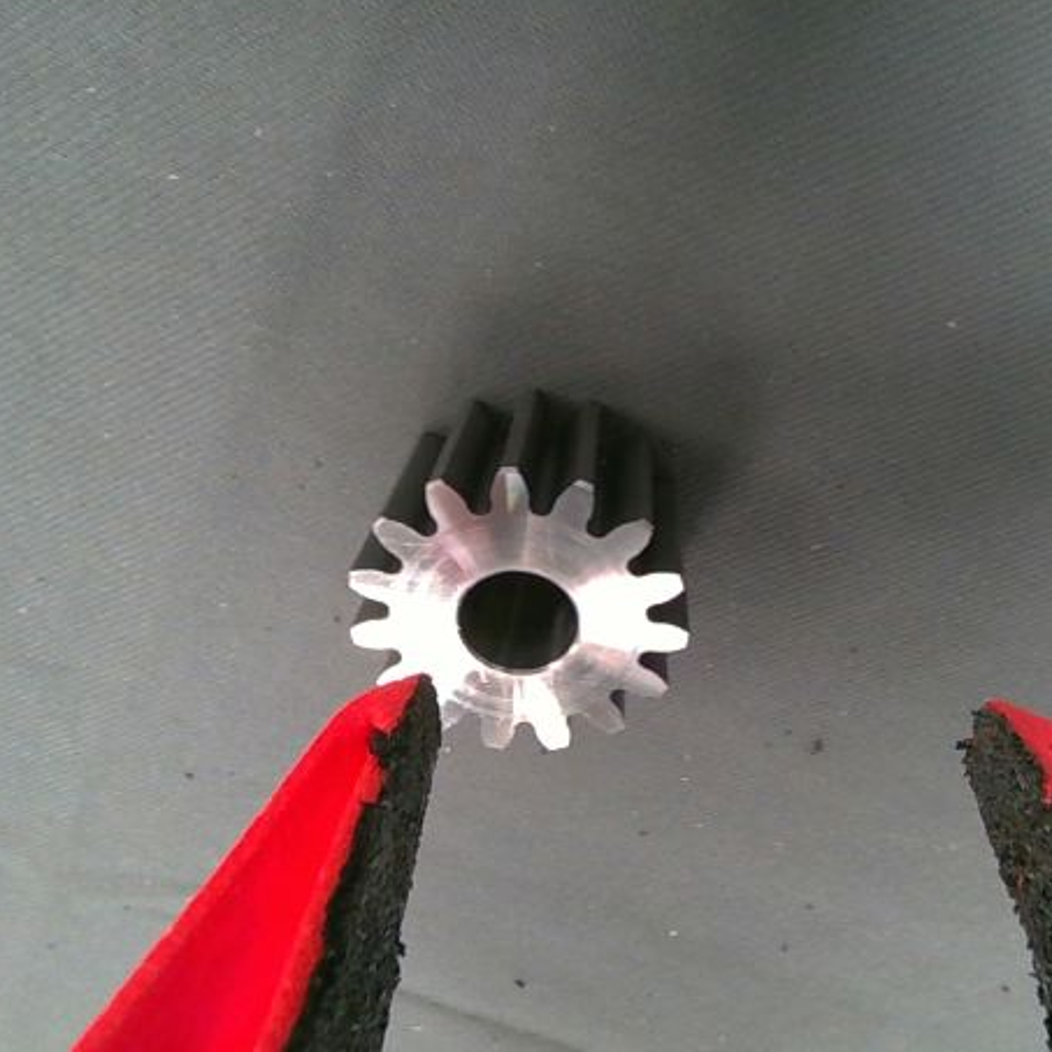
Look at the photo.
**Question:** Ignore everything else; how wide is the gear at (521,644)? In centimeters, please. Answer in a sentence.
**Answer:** Measured across, the gear at (521,644) comes to 3.9 cm.

